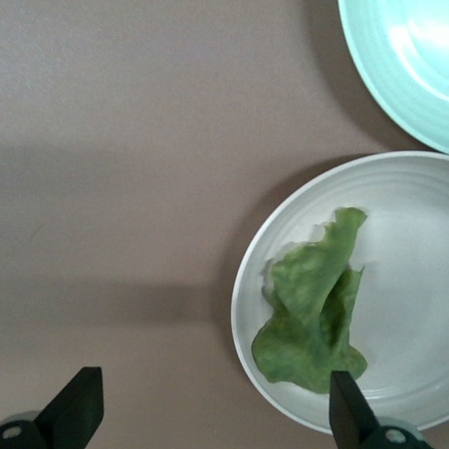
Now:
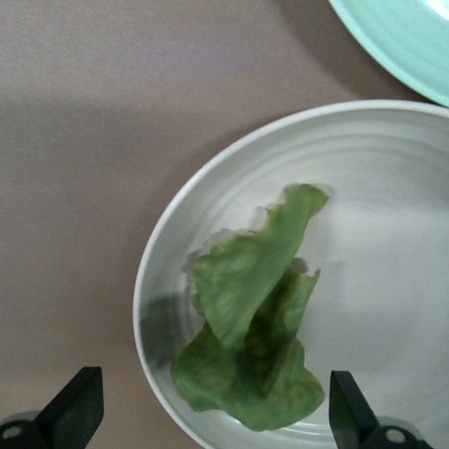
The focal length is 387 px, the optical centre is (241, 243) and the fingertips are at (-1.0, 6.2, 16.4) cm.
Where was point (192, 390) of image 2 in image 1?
[272, 363]
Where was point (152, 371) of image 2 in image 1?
[242, 351]
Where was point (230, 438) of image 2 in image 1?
[297, 403]
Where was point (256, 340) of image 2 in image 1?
[322, 318]
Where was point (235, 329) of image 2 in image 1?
[312, 310]
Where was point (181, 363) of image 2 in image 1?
[260, 345]
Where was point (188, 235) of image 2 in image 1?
[266, 249]
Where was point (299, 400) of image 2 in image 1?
[351, 366]
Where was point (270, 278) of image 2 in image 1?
[335, 272]
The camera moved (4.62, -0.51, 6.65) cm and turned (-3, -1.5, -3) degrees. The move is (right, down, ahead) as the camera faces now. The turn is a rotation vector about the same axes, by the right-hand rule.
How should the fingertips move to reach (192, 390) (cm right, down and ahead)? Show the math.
Same point in image 1: (272, 363)
Lens distortion: small
Corrected for the turn = (272, 363) rotated by (3, 1.5, 3) degrees = (276, 343)
Disparity in x = 276 - 192 = 84 px
Pixels from centre = 276 - 241 = 35 px
Depth = (focal length * move right - pixels from centre * move ahead) / disparity = (387 * 4.62 - 35 * 6.65) / 84 = (1787.94 - 232.75) / 84 = 1555.19 / 84 = 18.5 cm
Right of the camera = (x - centre x) * depth / focal length = (192 - 241) * 18.5 / 387 = -2.3 cm
Down from the camera = (y - centre y) * depth / focal length = (390 - 243) * 18.5 / 387 = 7.0 cm
From the fingertips = (right, down, depth) - fingertips = (-2.3, 7.0, 18.5) - (-1.0, 6.2, 16.4) = (-1.3, 0.8, 2.1) cm
Would the fingertips close on that exact spot? no
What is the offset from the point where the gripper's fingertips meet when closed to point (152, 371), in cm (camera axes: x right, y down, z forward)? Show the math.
Same point in image 1: (242, 351)
Lens distortion: small
Corrected for the turn = (242, 351) rotated by (3, 1.5, 3) degrees = (247, 330)
Disparity in x = 247 - 152 = 95 px
Pixels from centre = 247 - 241 = 6 px
Depth = (focal length * move right - pixels from centre * move ahead) / disparity = (387 * 4.62 - 6 * 6.65) / 95 = (1787.94 - 39.9) / 95 = 1748.04 / 95 = 18.4 cm
Right of the camera = (x - centre x) * depth / focal length = (152 - 241) * 18.4 / 387 = -4.2 cm
Down from the camera = (y - centre y) * depth / focal length = (371 - 243) * 18.4 / 387 = 6.1 cm
From the fingertips = (right, down, depth) - fingertips = (-4.2, 6.1, 18.4) - (-1.0, 6.2, 16.4) = (-3.2, -0.1, 2.0) cm
Would the fingertips close on that exact spot? no
